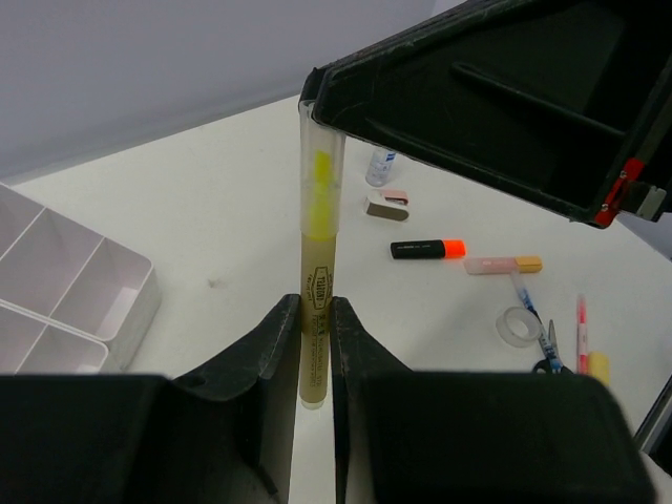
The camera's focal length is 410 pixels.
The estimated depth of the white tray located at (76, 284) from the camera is 36.5 centimetres.
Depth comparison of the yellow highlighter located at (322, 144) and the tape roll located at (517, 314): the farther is the tape roll.
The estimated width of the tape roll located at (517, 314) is 4.9 centimetres.
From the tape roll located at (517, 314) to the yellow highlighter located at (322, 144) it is 48.9 centimetres.
